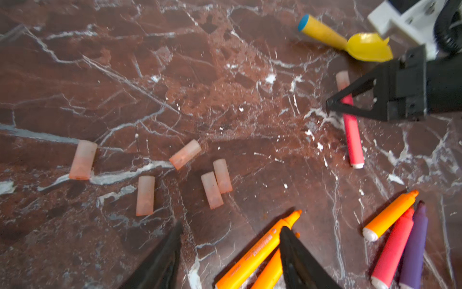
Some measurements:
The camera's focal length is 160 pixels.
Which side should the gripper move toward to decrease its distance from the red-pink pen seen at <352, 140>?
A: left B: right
B: right
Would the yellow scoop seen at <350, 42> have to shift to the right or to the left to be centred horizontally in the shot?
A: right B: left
B: left
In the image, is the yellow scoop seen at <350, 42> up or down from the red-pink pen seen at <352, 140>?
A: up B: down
A: up
